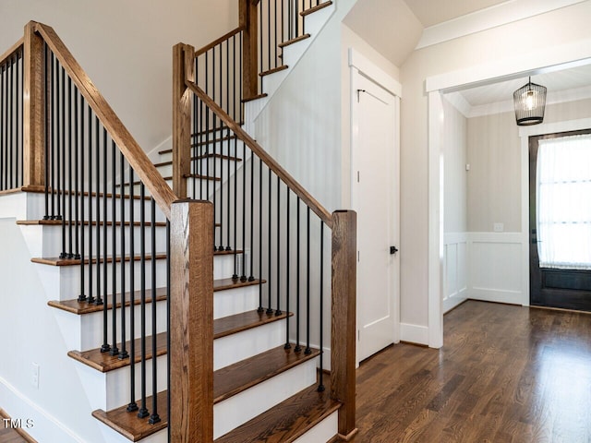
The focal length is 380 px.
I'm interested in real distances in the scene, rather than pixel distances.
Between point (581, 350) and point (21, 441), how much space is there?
4.25 metres

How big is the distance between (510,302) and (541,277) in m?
0.53

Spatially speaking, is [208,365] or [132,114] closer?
[208,365]

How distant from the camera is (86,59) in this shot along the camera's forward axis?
3604 millimetres

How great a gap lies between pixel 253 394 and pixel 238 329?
36cm

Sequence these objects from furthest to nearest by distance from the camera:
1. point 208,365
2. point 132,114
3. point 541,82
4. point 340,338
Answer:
1. point 541,82
2. point 132,114
3. point 340,338
4. point 208,365

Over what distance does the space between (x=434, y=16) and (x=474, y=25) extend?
343mm

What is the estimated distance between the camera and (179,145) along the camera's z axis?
272 cm

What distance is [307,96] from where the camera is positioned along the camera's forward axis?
3006 mm

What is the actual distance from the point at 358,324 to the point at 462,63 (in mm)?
2424

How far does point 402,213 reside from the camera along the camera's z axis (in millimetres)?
3607

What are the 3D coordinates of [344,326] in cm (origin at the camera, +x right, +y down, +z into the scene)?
(26, 56, 201)

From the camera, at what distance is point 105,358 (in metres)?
1.63

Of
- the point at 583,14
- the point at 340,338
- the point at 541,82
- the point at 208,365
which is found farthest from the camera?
the point at 541,82

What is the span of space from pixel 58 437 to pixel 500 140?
19.2ft

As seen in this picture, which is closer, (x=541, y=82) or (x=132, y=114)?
(x=132, y=114)

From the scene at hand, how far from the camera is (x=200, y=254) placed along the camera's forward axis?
1.22 metres

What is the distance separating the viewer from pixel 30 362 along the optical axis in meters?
2.08

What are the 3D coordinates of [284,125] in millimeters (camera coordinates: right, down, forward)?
(-88, -792, 3145)

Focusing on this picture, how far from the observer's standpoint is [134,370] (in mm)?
1605

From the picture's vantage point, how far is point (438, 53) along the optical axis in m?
3.45

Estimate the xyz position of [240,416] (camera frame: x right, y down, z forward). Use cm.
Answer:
(-27, 94, 183)

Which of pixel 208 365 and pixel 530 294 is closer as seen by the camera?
pixel 208 365
